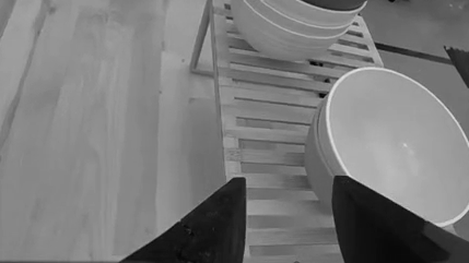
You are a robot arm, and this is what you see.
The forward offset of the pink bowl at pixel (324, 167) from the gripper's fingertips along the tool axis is 157mm.
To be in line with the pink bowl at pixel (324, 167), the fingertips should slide 44mm right.
